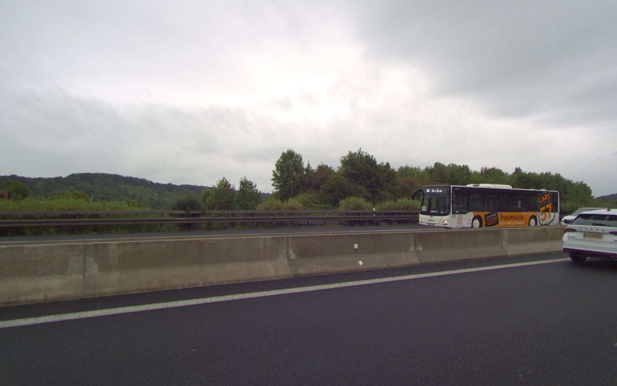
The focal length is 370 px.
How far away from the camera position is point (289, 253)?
755cm

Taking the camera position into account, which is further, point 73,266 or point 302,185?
point 302,185

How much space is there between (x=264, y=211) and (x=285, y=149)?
38.6m

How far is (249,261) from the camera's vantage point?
23.5 ft

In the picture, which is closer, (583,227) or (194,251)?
(194,251)

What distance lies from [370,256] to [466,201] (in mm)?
17080

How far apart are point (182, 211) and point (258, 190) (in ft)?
96.6

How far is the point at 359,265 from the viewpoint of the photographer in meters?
8.20

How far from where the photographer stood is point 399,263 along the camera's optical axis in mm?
8717

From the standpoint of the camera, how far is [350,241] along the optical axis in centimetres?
809

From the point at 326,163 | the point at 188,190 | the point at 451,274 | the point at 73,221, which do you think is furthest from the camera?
the point at 326,163

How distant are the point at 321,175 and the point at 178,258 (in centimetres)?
5113

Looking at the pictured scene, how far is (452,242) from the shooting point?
9.93 metres

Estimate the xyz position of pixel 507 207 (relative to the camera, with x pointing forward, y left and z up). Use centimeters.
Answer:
(2443, -1346, -94)

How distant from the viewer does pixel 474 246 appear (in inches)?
402

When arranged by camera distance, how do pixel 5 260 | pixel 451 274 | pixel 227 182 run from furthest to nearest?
pixel 227 182 → pixel 451 274 → pixel 5 260

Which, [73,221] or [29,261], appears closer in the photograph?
[29,261]

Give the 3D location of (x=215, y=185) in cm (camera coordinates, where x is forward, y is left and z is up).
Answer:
(5701, 1414, 109)

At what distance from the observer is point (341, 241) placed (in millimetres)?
8149

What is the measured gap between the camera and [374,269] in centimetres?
821

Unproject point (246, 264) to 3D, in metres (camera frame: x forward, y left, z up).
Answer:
(7.09, 1.18, -1.31)

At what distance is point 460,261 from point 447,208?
1506 centimetres

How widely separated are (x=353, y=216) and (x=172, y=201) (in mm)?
12334
